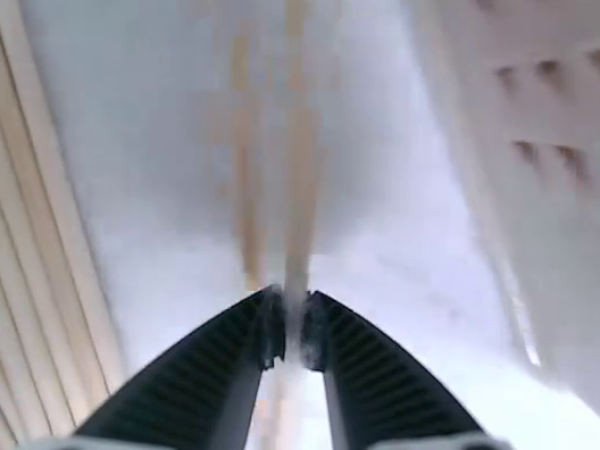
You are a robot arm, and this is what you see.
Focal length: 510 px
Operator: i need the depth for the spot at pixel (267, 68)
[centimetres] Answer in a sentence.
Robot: The spot at pixel (267, 68) lies at roughly 13.3 cm from the camera.
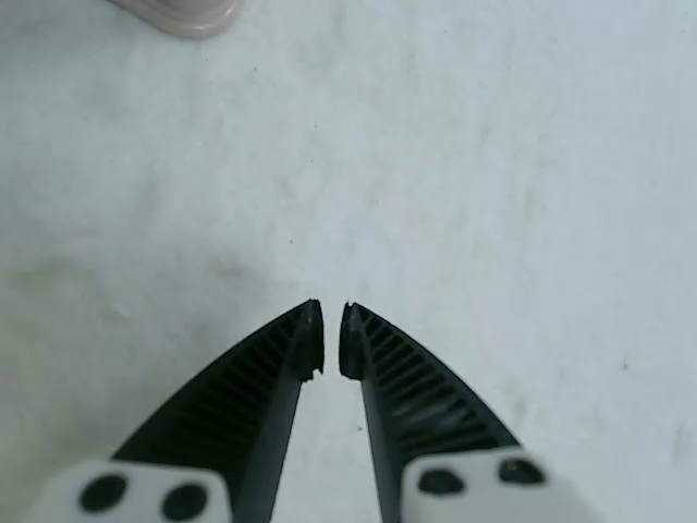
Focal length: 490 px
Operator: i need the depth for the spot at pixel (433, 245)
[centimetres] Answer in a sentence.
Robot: The spot at pixel (433, 245) lies at roughly 22.0 cm from the camera.
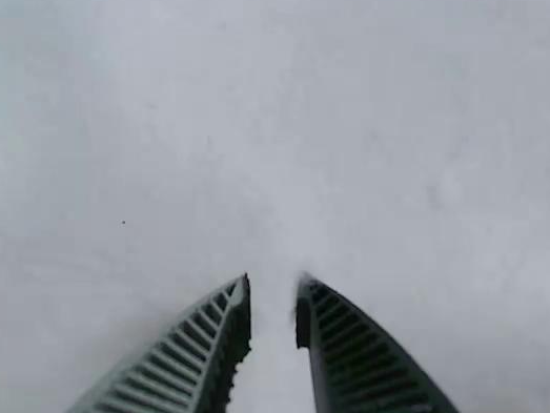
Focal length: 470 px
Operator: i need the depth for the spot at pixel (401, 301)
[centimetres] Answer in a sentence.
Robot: The spot at pixel (401, 301) lies at roughly 15.3 cm from the camera.
